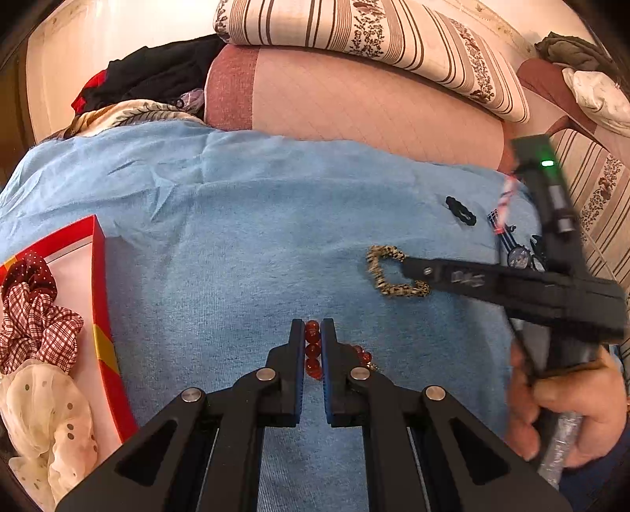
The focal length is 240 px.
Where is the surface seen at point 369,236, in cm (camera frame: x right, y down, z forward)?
(5.6, -2.7, 23.5)

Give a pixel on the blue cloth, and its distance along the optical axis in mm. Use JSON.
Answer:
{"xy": [244, 252], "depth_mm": 196}

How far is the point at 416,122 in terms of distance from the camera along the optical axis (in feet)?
1.34

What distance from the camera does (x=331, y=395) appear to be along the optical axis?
0.07 m

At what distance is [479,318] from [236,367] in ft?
0.73

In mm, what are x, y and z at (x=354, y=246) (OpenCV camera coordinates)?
(38, -16, 222)

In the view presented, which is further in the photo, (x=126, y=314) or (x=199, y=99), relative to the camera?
(x=199, y=99)

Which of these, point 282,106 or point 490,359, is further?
point 282,106

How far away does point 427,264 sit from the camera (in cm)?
17.7

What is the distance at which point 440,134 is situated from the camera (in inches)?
16.79

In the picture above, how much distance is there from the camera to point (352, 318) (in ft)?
0.58

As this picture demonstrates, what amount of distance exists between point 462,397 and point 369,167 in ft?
1.06

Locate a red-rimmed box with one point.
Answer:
(100,284)

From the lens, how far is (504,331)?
0.19 meters

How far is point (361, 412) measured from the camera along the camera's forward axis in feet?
0.22

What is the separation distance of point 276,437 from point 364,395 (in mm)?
82

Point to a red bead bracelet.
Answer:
(312, 348)

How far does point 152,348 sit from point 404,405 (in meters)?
0.15

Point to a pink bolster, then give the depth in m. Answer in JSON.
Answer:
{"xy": [354, 98], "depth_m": 0.374}

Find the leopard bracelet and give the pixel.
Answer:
(377, 271)

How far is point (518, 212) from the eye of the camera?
37.3cm

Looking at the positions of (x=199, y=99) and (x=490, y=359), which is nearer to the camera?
(x=490, y=359)
